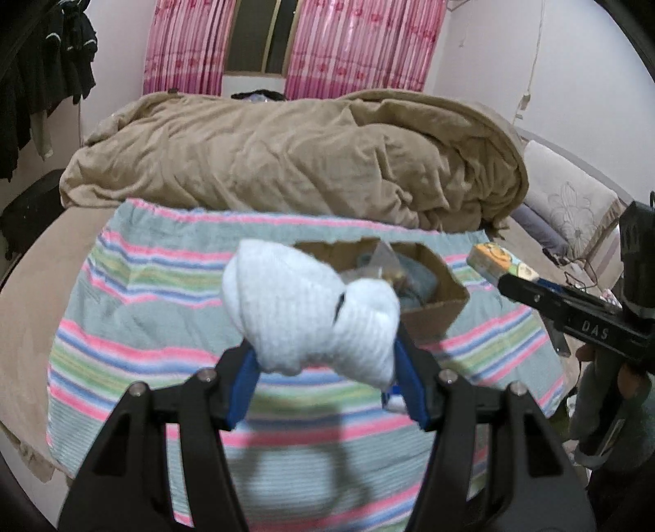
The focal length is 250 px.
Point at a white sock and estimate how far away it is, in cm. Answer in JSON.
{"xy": [281, 296], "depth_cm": 9.5}
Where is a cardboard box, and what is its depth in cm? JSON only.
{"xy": [428, 322], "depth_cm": 26.8}
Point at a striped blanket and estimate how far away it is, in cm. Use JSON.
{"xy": [317, 457], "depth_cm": 17.2}
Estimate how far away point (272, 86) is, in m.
2.126
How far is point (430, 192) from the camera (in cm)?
49.9
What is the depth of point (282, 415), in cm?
19.6
